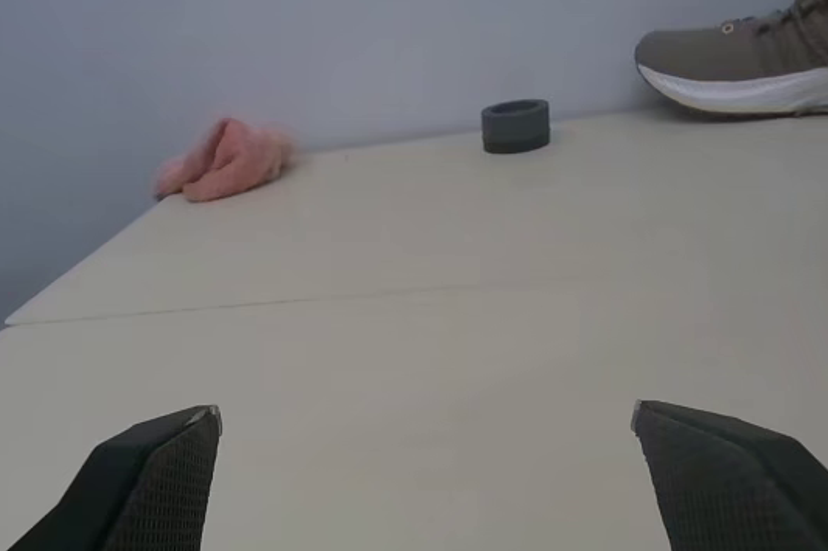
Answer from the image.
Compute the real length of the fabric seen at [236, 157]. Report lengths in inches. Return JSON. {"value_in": 6.0}
